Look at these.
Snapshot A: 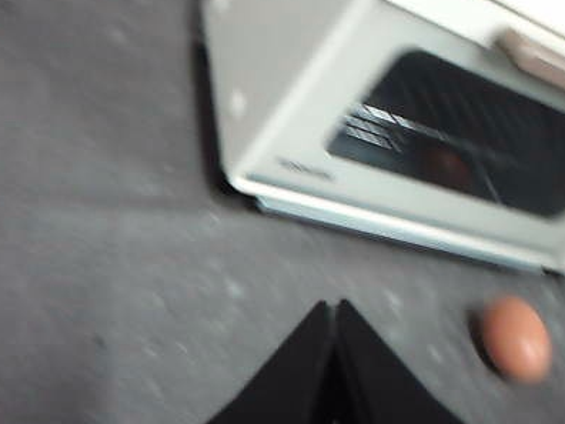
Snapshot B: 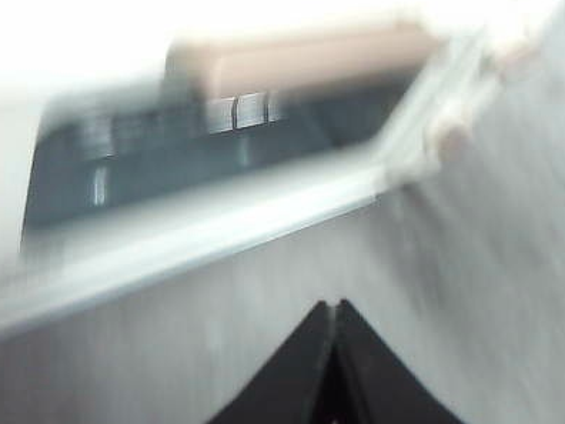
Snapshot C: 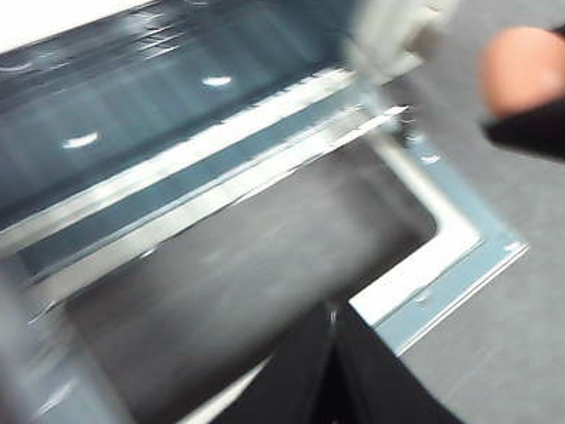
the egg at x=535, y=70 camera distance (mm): 233
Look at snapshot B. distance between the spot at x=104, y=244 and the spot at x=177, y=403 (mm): 94
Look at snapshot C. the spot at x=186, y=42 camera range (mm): 461
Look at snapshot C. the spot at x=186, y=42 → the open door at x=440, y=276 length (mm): 239
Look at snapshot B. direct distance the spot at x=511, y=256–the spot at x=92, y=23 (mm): 411
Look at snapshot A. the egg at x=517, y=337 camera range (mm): 438
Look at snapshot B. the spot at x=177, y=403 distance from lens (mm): 357
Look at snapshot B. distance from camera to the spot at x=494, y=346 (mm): 457
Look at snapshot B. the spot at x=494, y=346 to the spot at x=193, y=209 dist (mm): 240
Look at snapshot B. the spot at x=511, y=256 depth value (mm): 522
